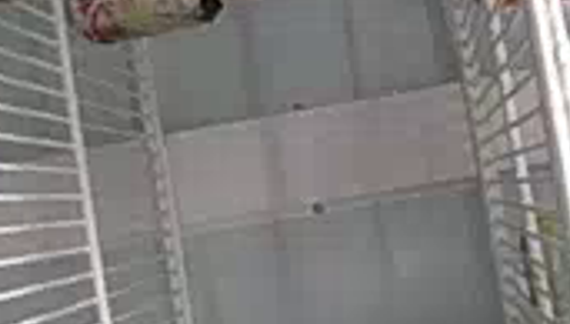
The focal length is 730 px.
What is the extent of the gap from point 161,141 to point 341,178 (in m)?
0.162

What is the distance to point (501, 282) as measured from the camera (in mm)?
608

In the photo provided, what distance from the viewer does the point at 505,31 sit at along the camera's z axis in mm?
439

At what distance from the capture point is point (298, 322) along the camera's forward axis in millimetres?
646

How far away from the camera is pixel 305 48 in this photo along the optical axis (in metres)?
0.656

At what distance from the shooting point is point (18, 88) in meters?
0.685

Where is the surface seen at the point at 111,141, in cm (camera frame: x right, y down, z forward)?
(-15.2, -1.8, 67.1)

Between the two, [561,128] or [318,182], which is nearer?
[561,128]

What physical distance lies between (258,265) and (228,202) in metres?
0.063

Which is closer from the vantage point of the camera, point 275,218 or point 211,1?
point 211,1

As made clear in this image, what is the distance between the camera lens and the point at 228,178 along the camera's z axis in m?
0.655

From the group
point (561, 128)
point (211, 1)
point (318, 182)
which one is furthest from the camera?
point (318, 182)

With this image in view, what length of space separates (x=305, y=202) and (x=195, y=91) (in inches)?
5.65

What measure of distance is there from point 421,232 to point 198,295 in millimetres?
208

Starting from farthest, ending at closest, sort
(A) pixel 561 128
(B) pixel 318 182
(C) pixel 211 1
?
1. (B) pixel 318 182
2. (C) pixel 211 1
3. (A) pixel 561 128

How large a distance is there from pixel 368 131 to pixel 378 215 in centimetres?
7.5

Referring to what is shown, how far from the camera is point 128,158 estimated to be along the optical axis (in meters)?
0.662

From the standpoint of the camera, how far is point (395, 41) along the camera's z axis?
64.2 cm

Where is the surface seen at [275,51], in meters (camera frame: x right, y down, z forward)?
(-0.007, -0.099, 0.661)

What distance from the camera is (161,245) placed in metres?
0.657

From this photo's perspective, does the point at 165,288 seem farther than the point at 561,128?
Yes

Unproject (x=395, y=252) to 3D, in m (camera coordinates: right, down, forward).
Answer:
(0.099, 0.080, 0.635)

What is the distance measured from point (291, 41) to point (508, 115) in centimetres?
26.4
